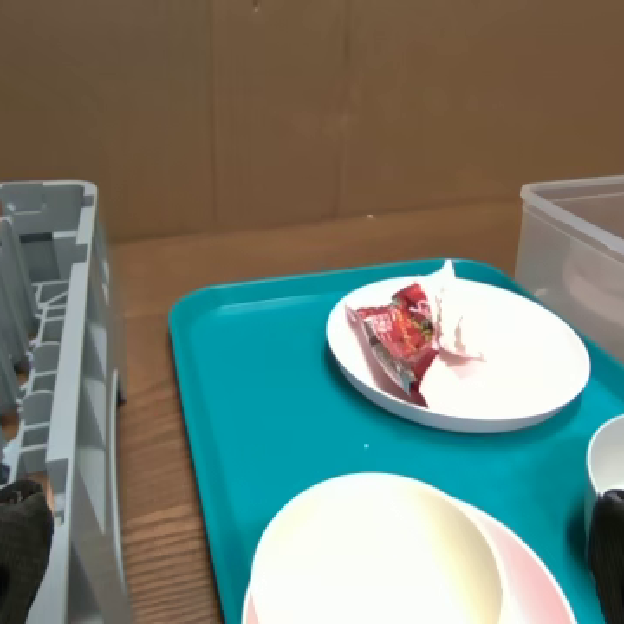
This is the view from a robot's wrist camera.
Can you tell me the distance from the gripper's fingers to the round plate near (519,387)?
Around 31.9 cm.
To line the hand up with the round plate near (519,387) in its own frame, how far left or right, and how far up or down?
13.4 cm right; 14.2 cm down.
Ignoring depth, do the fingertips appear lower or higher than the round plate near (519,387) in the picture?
Lower.
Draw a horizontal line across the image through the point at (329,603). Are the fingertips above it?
Yes.
